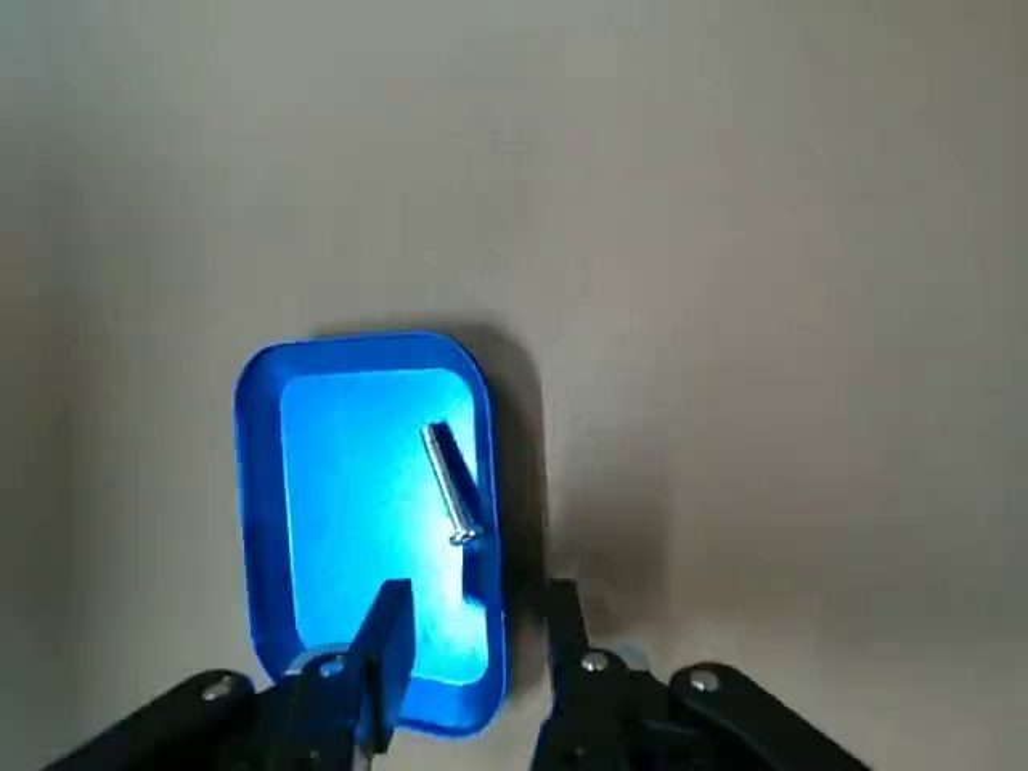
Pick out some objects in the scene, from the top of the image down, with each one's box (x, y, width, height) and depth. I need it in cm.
- blue plastic tray: [235, 332, 271, 405]; 18.7 cm
- silver metal bolt: [421, 422, 61, 124]; 16.2 cm

